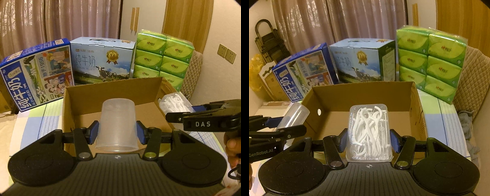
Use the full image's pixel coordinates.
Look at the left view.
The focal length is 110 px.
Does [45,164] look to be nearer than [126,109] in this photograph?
Yes

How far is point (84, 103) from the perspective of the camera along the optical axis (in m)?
0.351

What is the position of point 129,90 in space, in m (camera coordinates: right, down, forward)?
(0.041, -0.016, 0.376)

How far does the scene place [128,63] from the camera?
0.402 m

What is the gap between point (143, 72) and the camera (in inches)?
21.44

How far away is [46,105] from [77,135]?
1.343 feet

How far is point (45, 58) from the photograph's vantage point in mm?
299

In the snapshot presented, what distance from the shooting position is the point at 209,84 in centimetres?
70.8

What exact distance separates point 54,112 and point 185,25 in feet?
2.858

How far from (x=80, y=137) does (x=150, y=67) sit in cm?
49.9

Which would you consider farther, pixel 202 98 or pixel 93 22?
pixel 93 22

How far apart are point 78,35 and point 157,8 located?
37.36 inches

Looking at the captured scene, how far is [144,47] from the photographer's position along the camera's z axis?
18.37 inches

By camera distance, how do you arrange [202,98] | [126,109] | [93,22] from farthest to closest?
[93,22] > [202,98] > [126,109]

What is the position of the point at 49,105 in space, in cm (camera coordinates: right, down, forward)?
(-28.1, 3.9, 40.1)

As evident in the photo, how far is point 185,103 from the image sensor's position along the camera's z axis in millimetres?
200

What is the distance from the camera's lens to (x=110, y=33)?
123.6cm
